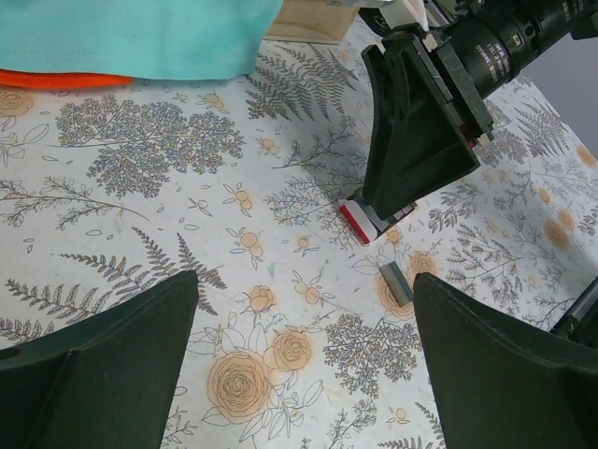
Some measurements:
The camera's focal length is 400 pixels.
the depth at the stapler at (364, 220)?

33.0 centimetres

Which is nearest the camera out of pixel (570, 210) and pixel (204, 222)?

pixel (204, 222)

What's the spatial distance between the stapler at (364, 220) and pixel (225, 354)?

15.4 centimetres

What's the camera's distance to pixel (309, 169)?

34.7 centimetres

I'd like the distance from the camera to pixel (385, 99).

30.8 centimetres

